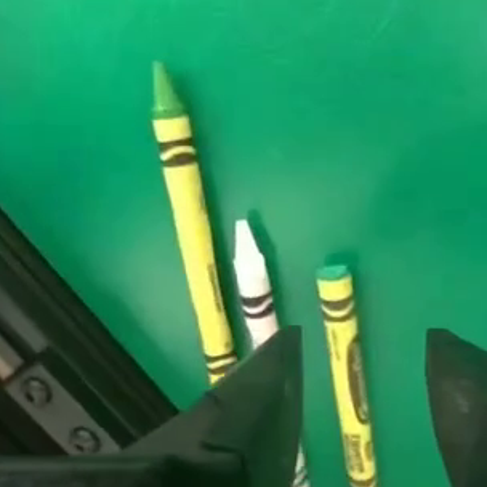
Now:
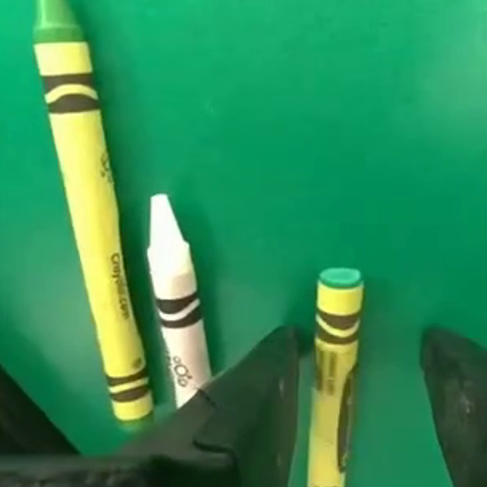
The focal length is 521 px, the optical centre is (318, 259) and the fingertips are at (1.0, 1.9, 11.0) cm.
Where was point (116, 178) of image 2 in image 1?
[209, 210]
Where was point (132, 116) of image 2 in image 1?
[219, 163]
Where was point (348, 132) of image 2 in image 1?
[377, 164]
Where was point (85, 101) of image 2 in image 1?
[188, 157]
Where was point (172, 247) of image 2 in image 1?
[251, 259]
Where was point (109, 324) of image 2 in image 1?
[207, 317]
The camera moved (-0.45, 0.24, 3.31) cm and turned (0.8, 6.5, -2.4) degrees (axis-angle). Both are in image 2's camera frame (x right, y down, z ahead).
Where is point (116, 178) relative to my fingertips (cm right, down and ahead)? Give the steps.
In image 1: (209, 210)
Lens distortion: small
Corrected for the turn = (209, 210) rotated by (-0.8, -6.5, 2.4) degrees = (148, 210)
Shift in x = 148 - 116 = 32 px
Pixels from centre = 148 - 318 = -170 px
Depth = (focal length * move right - pixels from centre * move ahead) / shift = (521 * (-0.45) - (-170) * 3.31) / 32 = (-234.45 - (-562.7)) / 32 = 328.25 / 32 = 10.3 cm
Right of the camera = (x - centre x) * depth / focal length = (116 - 318) * 10.3 / 521 = -4.0 cm
Down from the camera = (y - centre y) * depth / focal length = (178 - 259) * 10.3 / 521 = -1.6 cm
From the fingertips = (right, down, depth) - fingertips = (-4.0, -1.6, 10.3) - (1.0, 1.9, 11.0) = (-5.0, -3.5, -0.7) cm
Would the fingertips close on that exact spot? no
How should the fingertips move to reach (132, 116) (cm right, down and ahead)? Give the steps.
In image 1: (219, 163)
Lens distortion: small
Corrected for the turn = (219, 163) rotated by (-0.8, -6.5, 2.4) degrees = (161, 162)
Shift in y = 162 - 116 = 46 px
Pixels from centre = 162 - 259 = -97 px
Depth = (focal length * move down - pixels from centre * move ahead) / shift = (521 * 0.24 - (-97) * 3.31) / 46 = (125.04 - (-321.07)) / 46 = 446.11 / 46 = 9.7 cm
Right of the camera = (x - centre x) * depth / focal length = (132 - 318) * 9.7 / 521 = -3.5 cm
Down from the camera = (y - centre y) * depth / focal length = (116 - 259) * 9.7 / 521 = -2.7 cm
From the fingertips = (right, down, depth) - fingertips = (-3.5, -2.7, 9.7) - (1.0, 1.9, 11.0) = (-4.5, -4.6, -1.3) cm
Would the fingertips close on that exact spot? no
